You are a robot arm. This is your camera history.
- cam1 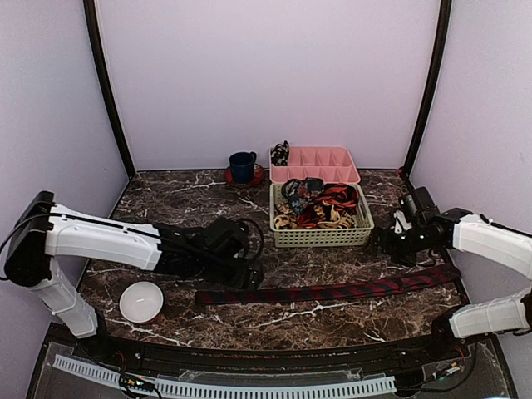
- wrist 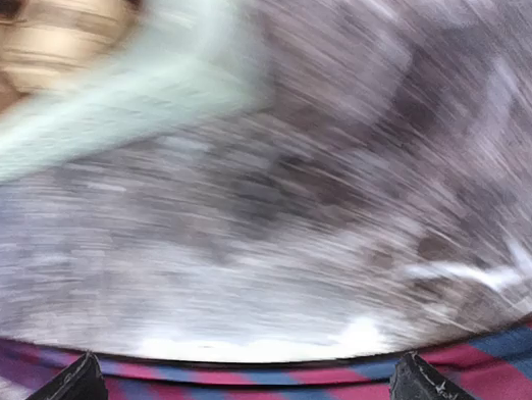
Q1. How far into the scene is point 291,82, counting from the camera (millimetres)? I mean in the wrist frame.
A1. 145 mm.

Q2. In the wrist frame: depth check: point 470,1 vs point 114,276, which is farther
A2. Point 114,276.

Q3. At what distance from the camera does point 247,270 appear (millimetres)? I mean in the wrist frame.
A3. 158 mm.

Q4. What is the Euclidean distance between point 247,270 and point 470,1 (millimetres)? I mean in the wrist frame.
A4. 159 mm.

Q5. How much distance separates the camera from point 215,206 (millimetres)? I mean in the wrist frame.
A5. 160 mm.

